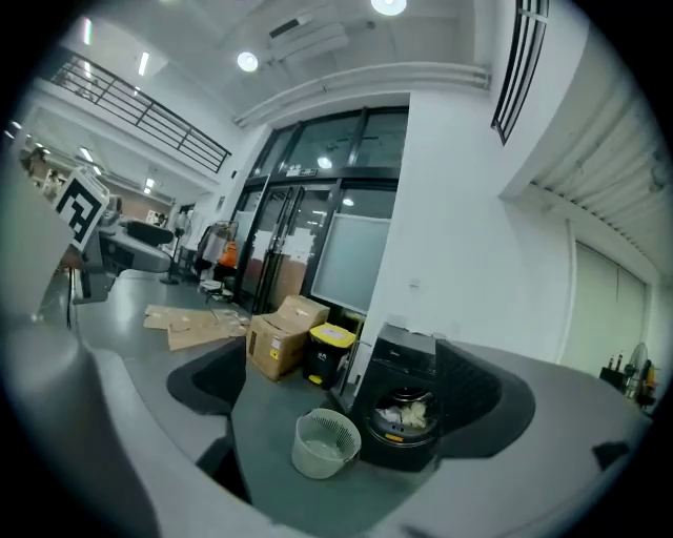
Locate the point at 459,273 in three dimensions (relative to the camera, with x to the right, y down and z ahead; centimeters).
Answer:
(117.6, 5.9, 129.8)

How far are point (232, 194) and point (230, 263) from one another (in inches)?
71.46

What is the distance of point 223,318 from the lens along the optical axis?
6.512 feet

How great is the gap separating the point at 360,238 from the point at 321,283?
82.3 cm

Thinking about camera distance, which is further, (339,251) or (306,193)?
(306,193)

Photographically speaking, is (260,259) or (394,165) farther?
(260,259)

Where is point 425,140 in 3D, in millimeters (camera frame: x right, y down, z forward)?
(1150, -1643, 1557)

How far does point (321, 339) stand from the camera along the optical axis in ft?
4.399

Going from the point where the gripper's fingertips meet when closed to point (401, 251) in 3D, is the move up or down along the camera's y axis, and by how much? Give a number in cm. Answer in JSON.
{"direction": "up", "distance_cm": 21.5}

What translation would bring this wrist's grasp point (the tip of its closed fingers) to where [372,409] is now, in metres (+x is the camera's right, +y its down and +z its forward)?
(0.208, 0.726, 0.582)

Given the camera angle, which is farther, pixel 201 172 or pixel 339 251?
pixel 201 172

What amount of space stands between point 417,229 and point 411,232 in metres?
0.074

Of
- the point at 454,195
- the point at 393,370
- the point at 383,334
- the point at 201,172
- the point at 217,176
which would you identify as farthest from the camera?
the point at 217,176

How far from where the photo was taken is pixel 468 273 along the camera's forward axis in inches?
49.61

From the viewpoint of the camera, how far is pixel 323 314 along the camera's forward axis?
5.717 ft

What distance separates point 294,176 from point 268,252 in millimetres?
1444

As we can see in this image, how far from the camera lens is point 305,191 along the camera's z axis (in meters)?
2.539

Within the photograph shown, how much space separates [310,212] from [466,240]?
6.931 feet

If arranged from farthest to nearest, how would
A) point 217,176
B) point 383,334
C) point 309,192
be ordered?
point 217,176
point 309,192
point 383,334

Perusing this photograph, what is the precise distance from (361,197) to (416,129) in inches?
49.62

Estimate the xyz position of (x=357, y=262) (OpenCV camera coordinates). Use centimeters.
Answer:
(27.2, -7.0, 204.7)

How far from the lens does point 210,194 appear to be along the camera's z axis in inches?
136.59

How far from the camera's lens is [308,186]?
2502 millimetres

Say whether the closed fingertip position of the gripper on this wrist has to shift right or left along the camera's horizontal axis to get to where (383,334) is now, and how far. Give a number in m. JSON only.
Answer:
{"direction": "right", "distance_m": 0.267}

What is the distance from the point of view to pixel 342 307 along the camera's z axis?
6.999 feet

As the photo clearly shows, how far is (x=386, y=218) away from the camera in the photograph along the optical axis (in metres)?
2.016

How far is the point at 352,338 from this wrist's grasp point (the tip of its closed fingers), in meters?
1.503
